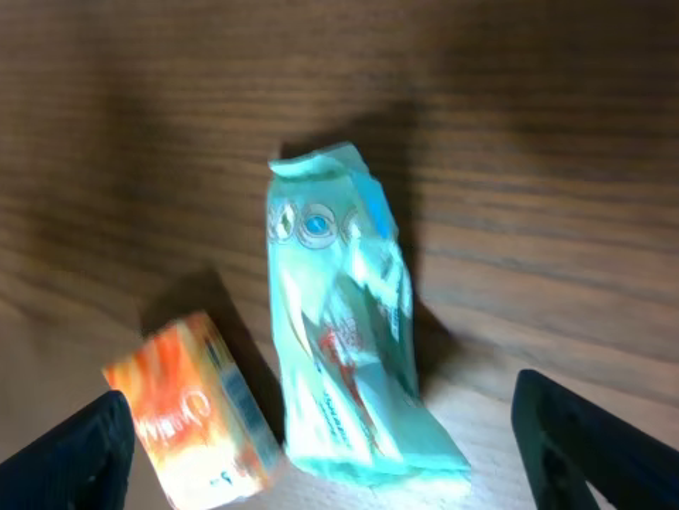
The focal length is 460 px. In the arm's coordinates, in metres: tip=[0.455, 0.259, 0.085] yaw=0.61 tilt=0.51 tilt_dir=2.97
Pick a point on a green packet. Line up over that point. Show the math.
Green packet: pixel (367, 439)
Going straight down, the gripper lands at: (375, 347)
Error right in the picture ~ 0.000 m
Error up in the picture ~ -0.028 m
Picture right, in the arm's axes = (cos(yaw), sin(yaw)) = (cos(0.61), sin(0.61)) = (0.820, 0.573)
Picture up, in the arm's axes = (-sin(yaw), cos(yaw)) = (-0.573, 0.820)
Move = error right * picture right + error up * picture up = 0.000 * (0.820, 0.573) + (-0.028) * (-0.573, 0.820) = (0.016, -0.023) m
New position = tip + move = (0.455, 0.259) + (0.016, -0.023) = (0.471, 0.236) m
Distance to move = sqrt(0.016**2 + (-0.023)**2) = 0.028 m
Lined up to begin with (within 0.02 m)? 0.028 >= 0.02, so no
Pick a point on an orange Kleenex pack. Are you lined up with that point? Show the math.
Orange Kleenex pack: pixel (204, 434)
Going straight down, the gripper lands at: (375, 347)
Error right in the picture ~ -0.068 m
Error up in the picture ~ -0.044 m
Picture right, in the arm's axes = (cos(yaw), sin(yaw)) = (cos(0.61), sin(0.61)) = (0.820, 0.573)
Picture up, in the arm's axes = (-sin(yaw), cos(yaw)) = (-0.573, 0.820)
Move = error right * picture right + error up * picture up = -0.068 * (0.820, 0.573) + (-0.044) * (-0.573, 0.820) = (-0.031, -0.075) m
New position = tip + move = (0.455, 0.259) + (-0.031, -0.075) = (0.424, 0.184) m
Distance to move = sqrt((-0.031)**2 + (-0.075)**2) = 0.081 m
Lined up (within 0.02 m)? 0.081 >= 0.02, so no
